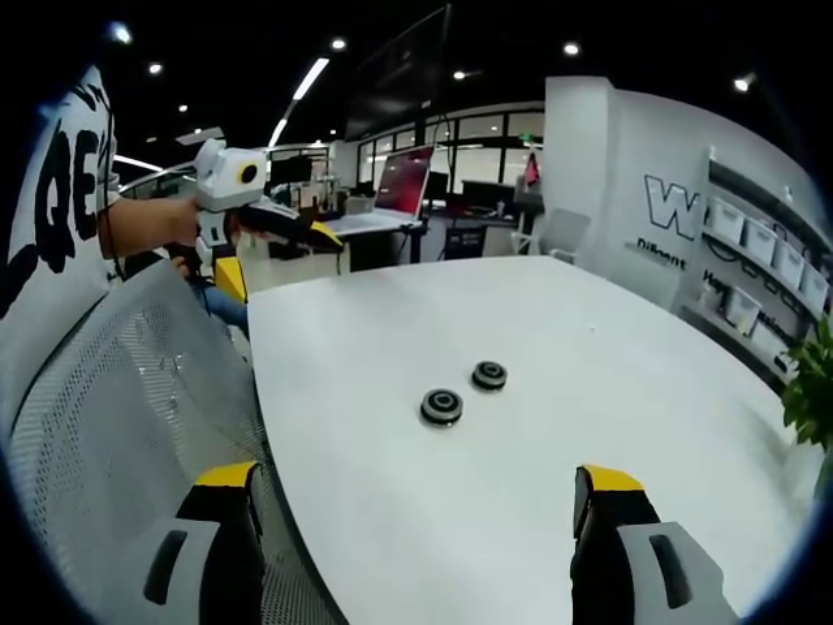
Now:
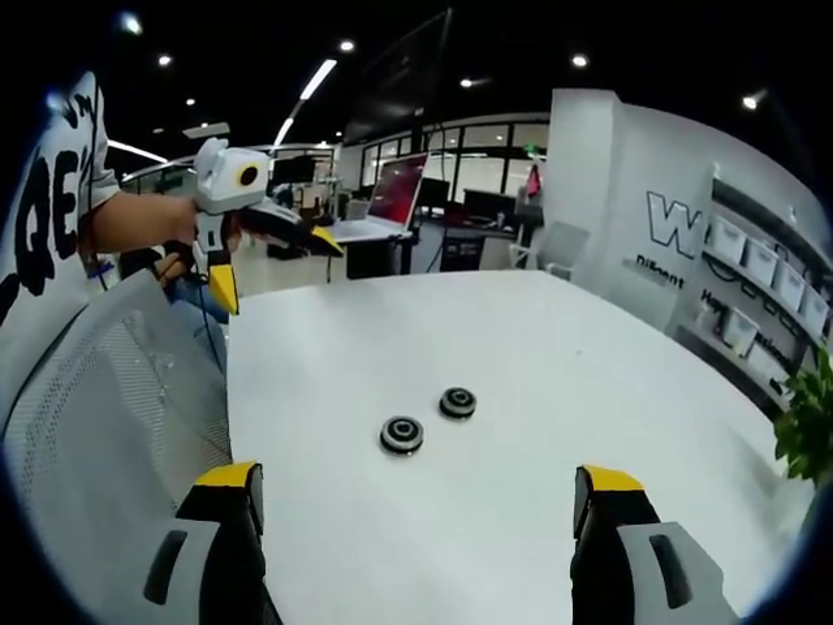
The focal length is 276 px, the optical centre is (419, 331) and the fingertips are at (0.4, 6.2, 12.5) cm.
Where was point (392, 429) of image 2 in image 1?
[433, 400]
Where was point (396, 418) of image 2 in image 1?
[435, 391]
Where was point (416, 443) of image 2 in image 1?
[456, 414]
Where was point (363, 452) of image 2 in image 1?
[406, 424]
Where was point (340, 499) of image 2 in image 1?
[387, 472]
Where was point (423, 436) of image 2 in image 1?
[462, 408]
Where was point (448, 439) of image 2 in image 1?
[484, 411]
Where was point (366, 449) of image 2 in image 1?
[408, 421]
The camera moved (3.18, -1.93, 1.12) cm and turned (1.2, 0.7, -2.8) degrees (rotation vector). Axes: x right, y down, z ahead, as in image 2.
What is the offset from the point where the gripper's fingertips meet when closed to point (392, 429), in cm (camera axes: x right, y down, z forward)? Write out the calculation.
Same point in image 1: (433, 400)
Lens distortion: small
Without the rotation = (433, 400) rotated by (-1.2, -0.7, 2.8) degrees = (426, 407)
Parallax in x = 426 - 392 = 34 px
Pixels from centre = 426 - 419 = 7 px
Depth = (focal length · move right - pixels from centre · move ahead) / parallax = (276 · 3.18 - 7 · 1.12) / 34 = (877.68 - 7.84) / 34 = 869.84 / 34 = 25.6 cm
Right of the camera ≈ -2.6 cm
Down from the camera ≈ 9.5 cm
Offset = (right, down, depth) - fingertips = (-2.6, 9.5, 25.6) - (0.4, 6.2, 12.5) = (-3.0, 3.3, 13.1) cm
Is that point where the fingertips would close? no
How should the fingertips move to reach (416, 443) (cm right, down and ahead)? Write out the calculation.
Same point in image 1: (456, 414)
Lens distortion: small
Without the rotation = (456, 414) rotated by (-1.2, -0.7, 2.8) degrees = (449, 422)
Parallax in x = 449 - 416 = 33 px
Pixels from centre = 449 - 419 = 30 px
Depth = (focal length · move right - pixels from centre · move ahead) / parallax = (276 · 3.18 - 30 · 1.12) / 33 = (877.68 - 33.6) / 33 = 844.08 / 33 = 25.6 cm
Right of the camera ≈ -0.3 cm
Down from the camera ≈ 11.1 cm
Offset = (right, down, depth) - fingertips = (-0.3, 11.1, 25.6) - (0.4, 6.2, 12.5) = (-0.7, 4.9, 13.1) cm
Is that point where the fingertips would close? no
